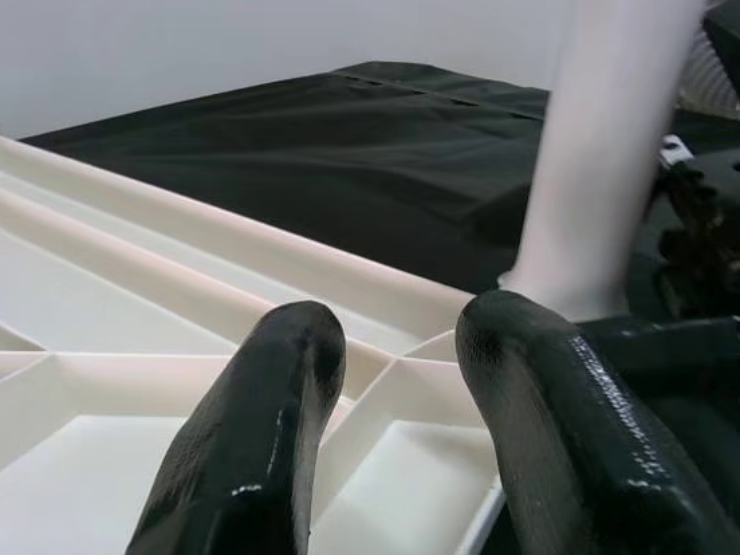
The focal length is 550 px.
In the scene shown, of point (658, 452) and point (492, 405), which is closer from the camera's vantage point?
point (658, 452)

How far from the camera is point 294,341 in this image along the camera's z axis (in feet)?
0.252

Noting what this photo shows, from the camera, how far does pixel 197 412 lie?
0.221 feet

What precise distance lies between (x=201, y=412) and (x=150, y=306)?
17.6 centimetres

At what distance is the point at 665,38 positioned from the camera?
0.165 m

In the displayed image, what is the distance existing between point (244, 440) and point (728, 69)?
166 mm

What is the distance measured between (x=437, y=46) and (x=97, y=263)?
2.430ft

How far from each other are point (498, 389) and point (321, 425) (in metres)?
0.027

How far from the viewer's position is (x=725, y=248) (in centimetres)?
16.3

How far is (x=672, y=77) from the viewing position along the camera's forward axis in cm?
17.1

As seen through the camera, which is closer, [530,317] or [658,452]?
[658,452]

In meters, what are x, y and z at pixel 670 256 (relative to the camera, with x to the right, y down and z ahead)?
(0.108, -0.007, 0.196)

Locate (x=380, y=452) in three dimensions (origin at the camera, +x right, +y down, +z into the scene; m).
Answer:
(0.003, 0.051, 0.157)

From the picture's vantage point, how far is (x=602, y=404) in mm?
63

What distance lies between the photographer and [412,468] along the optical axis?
15.2 centimetres

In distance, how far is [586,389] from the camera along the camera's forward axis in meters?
0.064

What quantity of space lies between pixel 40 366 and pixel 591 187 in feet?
0.622

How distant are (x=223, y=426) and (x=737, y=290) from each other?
161 mm

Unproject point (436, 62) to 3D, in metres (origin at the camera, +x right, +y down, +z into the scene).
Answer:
(0.104, -0.340, 0.859)

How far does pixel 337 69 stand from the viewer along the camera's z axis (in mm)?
759
